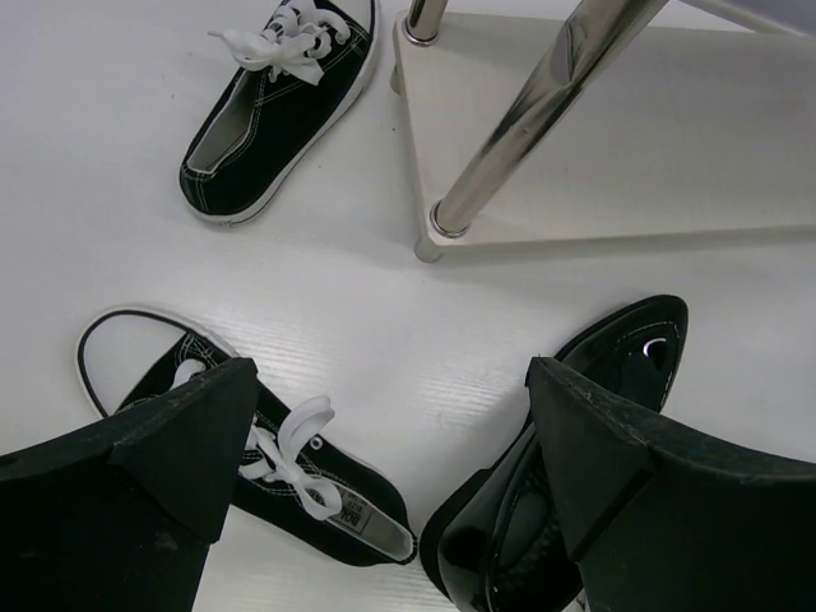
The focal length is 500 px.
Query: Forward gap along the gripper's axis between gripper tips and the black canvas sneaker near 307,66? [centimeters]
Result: Still 28.7 cm.
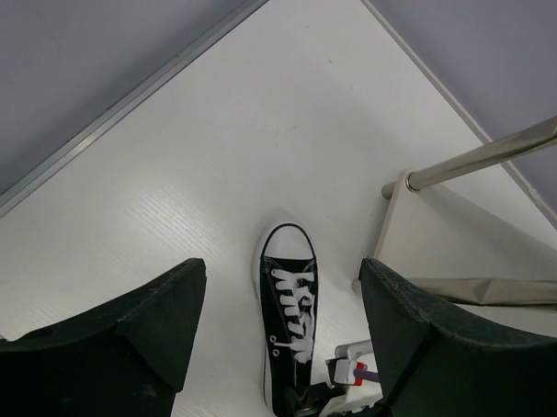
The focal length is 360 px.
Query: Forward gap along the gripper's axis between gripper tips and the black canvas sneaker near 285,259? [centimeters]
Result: Still 18.1 cm.
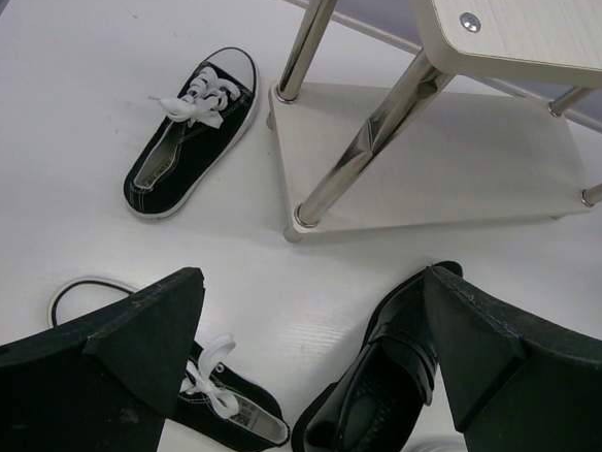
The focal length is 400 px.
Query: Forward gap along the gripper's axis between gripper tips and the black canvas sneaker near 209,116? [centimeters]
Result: Still 30.0 cm.
